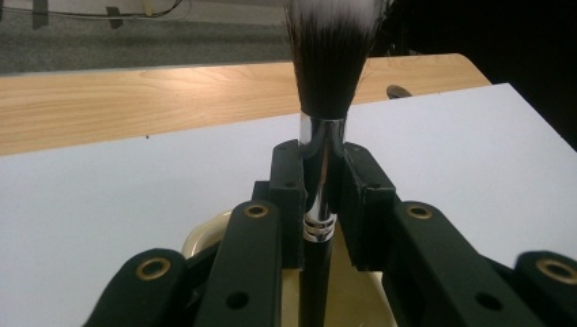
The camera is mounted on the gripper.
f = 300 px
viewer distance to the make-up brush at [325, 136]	8.9 cm
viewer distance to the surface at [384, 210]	7.9 cm
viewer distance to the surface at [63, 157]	22.5 cm
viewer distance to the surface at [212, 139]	27.5 cm
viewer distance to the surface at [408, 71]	48.8 cm
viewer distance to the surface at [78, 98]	27.7 cm
